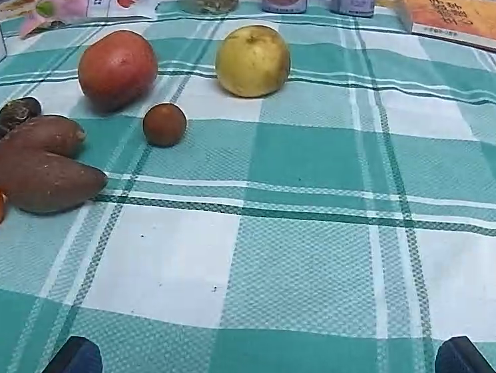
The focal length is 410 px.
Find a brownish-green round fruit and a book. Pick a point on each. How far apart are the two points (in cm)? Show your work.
Brownish-green round fruit: at (165, 121), depth ~ 27.4 cm
Book: at (465, 19), depth ~ 47.7 cm
Offset in the image plane ~ 41.2 cm
Depth offset = 47.7 - 27.4 = 20.3 cm
Straight-line distance = sqrt(offset in the image plane**2 + depth offset**2) = sqrt(41.2**2 + 20.3**2) = 45.9 cm
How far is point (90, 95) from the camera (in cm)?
29.9
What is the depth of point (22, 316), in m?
0.185
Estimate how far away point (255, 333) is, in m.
0.185
